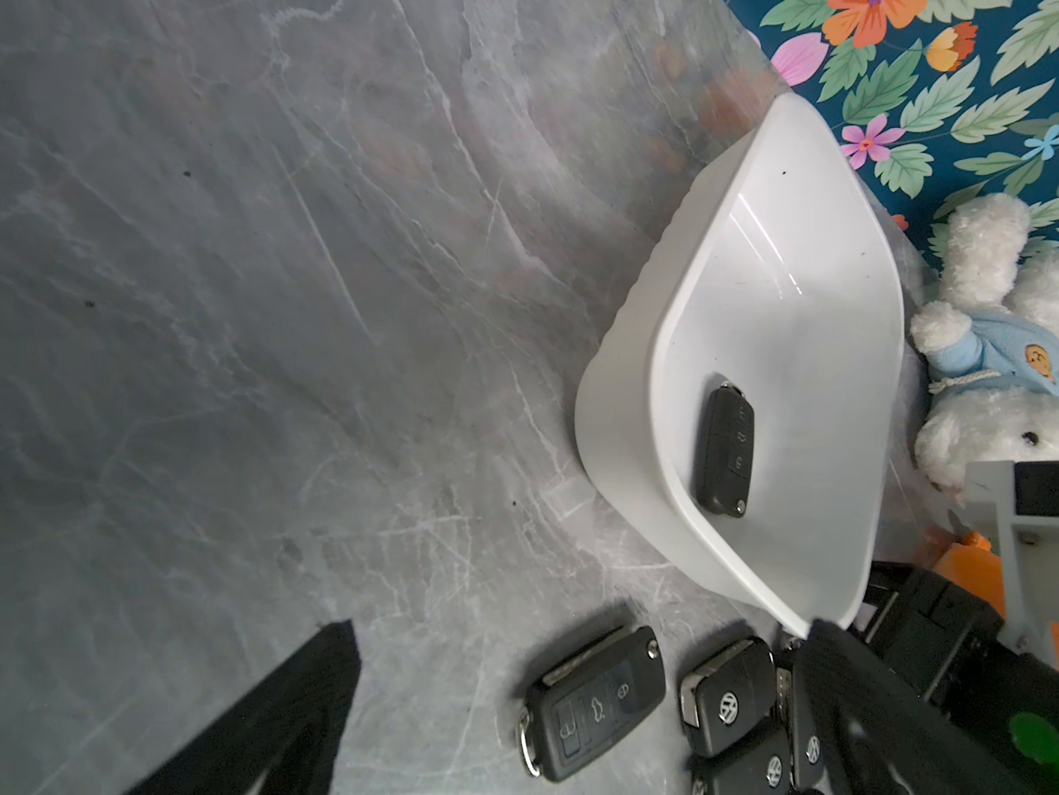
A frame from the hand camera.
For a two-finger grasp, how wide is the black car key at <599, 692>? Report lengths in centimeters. 3.6 centimeters
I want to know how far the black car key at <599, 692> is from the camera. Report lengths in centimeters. 18.2 centimeters
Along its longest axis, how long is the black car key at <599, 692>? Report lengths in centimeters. 6.5 centimeters
